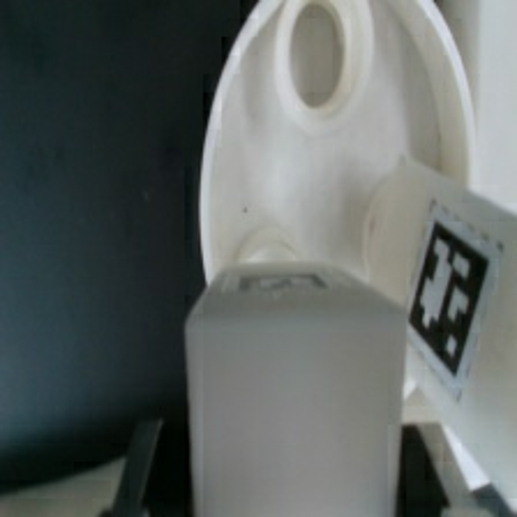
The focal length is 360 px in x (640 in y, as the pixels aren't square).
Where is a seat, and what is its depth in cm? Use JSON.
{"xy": [259, 174], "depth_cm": 15.5}
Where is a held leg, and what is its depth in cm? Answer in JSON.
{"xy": [287, 381], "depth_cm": 6.6}
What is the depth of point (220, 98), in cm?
13.5
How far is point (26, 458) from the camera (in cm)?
17.0
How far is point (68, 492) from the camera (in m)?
0.16
